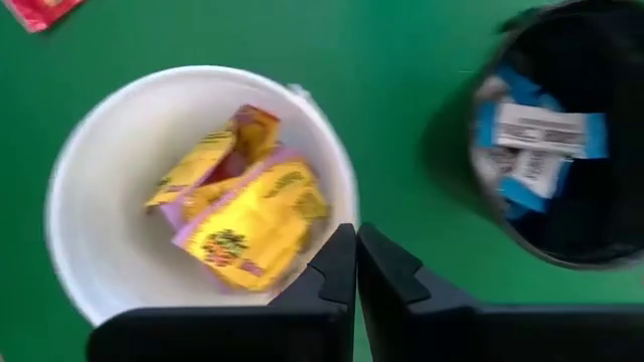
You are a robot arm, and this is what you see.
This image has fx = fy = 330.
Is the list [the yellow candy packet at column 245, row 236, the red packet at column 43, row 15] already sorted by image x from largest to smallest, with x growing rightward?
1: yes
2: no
1
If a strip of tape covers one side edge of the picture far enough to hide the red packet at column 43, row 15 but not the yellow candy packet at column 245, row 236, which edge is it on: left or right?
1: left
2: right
1
